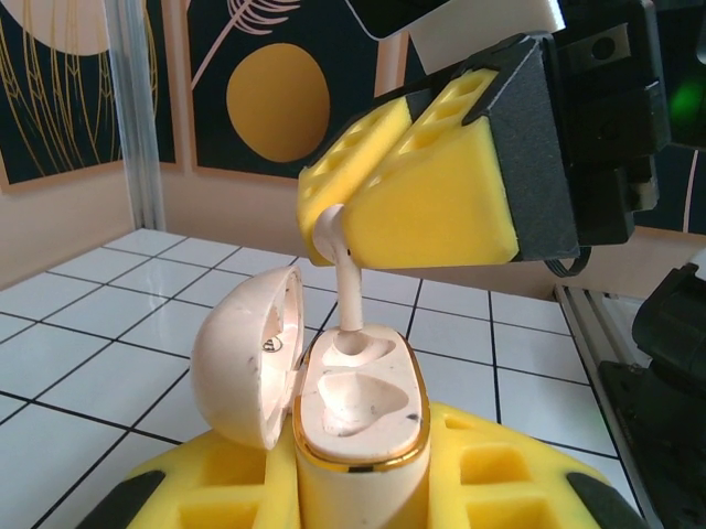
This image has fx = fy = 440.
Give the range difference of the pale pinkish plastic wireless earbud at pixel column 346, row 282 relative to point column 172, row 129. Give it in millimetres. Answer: -657 mm
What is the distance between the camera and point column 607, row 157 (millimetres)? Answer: 128 mm
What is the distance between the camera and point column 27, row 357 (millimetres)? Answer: 429 mm
